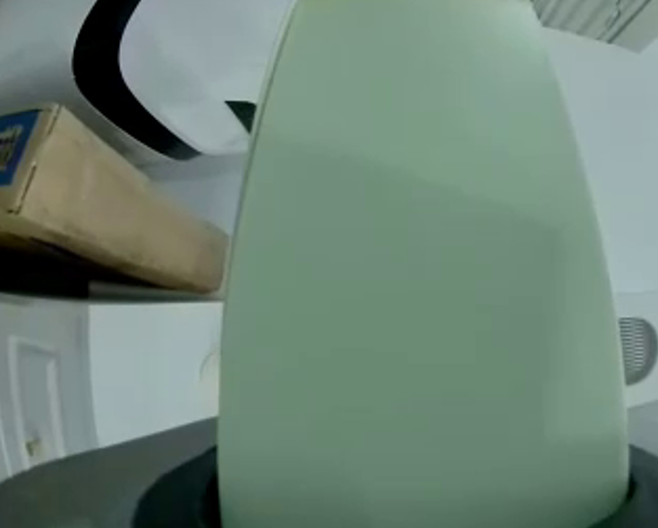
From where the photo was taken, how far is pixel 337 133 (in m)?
0.08

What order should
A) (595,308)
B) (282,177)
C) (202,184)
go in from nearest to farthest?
1. (595,308)
2. (282,177)
3. (202,184)

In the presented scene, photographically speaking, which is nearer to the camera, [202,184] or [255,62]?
[255,62]

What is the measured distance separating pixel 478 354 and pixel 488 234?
28 millimetres

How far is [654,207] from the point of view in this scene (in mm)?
754

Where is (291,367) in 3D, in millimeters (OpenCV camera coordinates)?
(-9, 23, 73)

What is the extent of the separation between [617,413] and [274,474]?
8.2 centimetres

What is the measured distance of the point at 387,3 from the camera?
9.1cm

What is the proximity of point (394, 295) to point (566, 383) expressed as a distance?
4.6cm

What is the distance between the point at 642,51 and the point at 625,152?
632 millimetres

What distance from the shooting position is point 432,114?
7.9 centimetres

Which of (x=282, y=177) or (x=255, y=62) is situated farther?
(x=255, y=62)

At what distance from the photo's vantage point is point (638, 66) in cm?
81.5

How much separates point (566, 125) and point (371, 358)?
0.08m

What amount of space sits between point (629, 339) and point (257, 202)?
896 millimetres

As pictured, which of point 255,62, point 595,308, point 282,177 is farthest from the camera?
point 255,62

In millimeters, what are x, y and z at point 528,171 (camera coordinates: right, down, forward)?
(50, -24, 68)

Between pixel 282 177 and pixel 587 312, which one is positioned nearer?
pixel 587 312

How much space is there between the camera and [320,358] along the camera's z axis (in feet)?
0.24

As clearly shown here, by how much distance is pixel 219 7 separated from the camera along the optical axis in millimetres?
384

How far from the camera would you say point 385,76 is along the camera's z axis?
0.278ft

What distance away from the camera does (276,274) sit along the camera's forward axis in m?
0.08

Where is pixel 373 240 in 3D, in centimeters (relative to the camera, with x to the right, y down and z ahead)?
(1.0, -0.5, 7.5)
